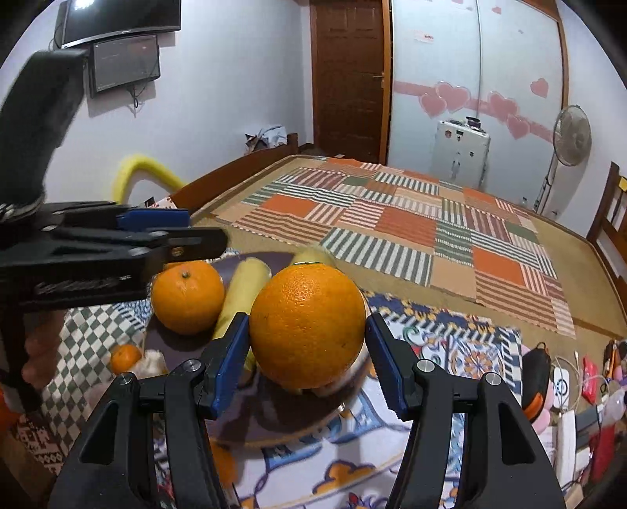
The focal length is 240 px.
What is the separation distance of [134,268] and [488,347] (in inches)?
10.38

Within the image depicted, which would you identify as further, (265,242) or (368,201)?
(368,201)

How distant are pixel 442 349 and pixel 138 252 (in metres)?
0.224

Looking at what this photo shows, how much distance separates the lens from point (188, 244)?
0.362 feet

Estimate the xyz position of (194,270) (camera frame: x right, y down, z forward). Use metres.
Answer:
(-0.088, 0.008, 0.178)

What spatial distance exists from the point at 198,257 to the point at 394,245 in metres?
0.558

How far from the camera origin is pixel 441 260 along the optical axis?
0.547 metres

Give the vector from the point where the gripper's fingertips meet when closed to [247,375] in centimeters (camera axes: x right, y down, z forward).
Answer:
(-4.1, 4.4, 2.2)

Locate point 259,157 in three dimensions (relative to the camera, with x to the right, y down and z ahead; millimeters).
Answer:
(-212, -462, 1017)

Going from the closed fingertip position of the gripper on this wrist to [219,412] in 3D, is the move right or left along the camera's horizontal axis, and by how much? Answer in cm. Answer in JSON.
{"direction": "left", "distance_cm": 2.9}

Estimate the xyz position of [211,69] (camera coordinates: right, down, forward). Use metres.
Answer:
(-0.624, -1.263, 1.144)

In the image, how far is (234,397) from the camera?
0.146 metres

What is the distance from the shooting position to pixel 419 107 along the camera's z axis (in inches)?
55.97

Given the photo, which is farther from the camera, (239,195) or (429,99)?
(429,99)

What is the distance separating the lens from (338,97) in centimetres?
212.7

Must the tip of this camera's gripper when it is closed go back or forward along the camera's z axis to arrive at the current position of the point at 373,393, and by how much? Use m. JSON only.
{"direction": "forward", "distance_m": 0.027}

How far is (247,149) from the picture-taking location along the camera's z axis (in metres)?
1.758

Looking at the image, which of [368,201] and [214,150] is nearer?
[368,201]

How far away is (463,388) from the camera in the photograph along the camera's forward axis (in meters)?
0.060

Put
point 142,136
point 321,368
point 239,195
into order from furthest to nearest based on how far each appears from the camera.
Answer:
point 142,136
point 239,195
point 321,368

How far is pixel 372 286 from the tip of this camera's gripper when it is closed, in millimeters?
389

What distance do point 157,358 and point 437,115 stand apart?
202.5 centimetres

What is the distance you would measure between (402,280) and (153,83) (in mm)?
1484

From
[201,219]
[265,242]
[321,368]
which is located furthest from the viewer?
[201,219]

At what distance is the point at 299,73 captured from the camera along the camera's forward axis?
2.018m

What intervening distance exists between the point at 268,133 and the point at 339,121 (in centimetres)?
105.0

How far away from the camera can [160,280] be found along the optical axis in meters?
0.168
